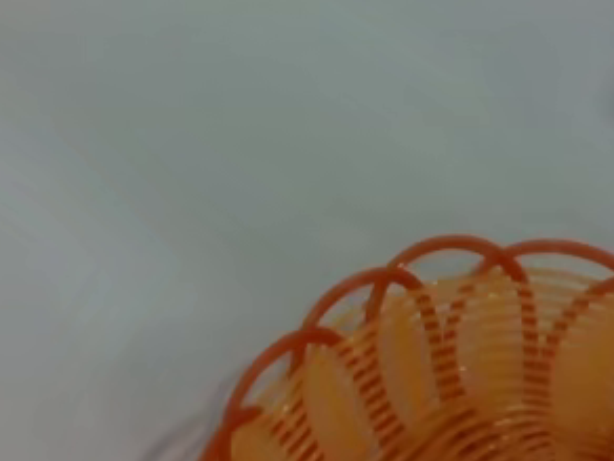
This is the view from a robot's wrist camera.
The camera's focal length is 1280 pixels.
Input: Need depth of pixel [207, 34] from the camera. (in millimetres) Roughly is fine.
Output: 425mm
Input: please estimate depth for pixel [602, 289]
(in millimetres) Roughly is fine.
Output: 330mm
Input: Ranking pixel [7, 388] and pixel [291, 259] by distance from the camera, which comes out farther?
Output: Pixel [291, 259]
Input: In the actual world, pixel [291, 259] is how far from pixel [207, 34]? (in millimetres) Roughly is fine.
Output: 97mm
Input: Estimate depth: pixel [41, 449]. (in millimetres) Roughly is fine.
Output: 304mm
